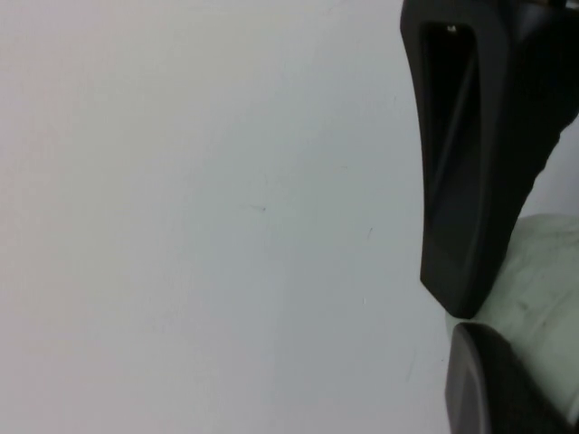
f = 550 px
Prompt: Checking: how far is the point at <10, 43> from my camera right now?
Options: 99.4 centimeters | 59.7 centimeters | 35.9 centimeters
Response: 35.9 centimeters

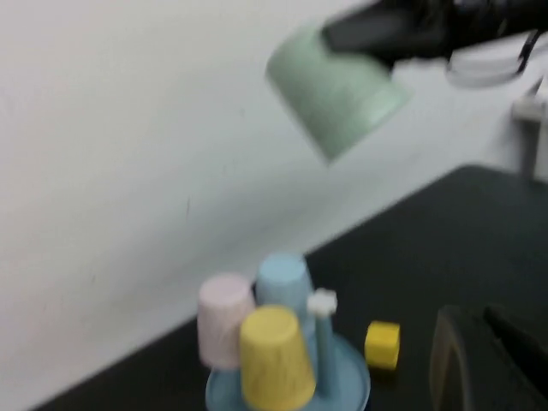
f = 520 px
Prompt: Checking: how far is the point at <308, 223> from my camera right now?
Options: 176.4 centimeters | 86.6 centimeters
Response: 86.6 centimeters

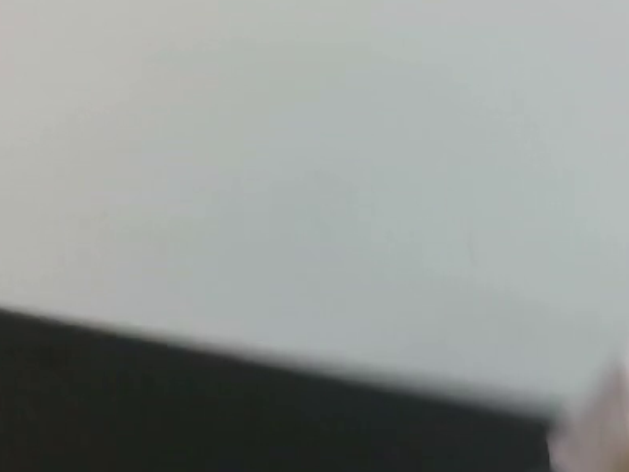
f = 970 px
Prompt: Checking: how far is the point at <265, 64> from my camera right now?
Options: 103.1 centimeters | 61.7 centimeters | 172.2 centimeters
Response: 61.7 centimeters

